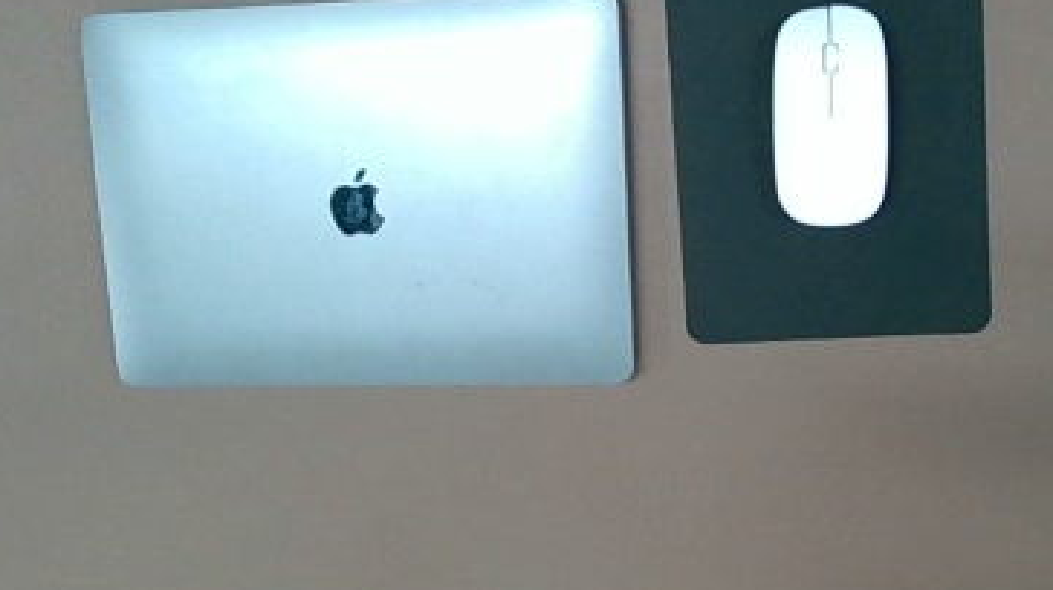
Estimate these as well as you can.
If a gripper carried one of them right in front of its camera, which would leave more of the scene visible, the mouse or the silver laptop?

the mouse

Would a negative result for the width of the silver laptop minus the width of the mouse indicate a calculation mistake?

yes

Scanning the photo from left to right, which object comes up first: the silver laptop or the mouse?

the silver laptop

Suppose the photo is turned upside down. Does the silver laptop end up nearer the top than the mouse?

yes

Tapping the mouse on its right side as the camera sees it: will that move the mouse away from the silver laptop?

no

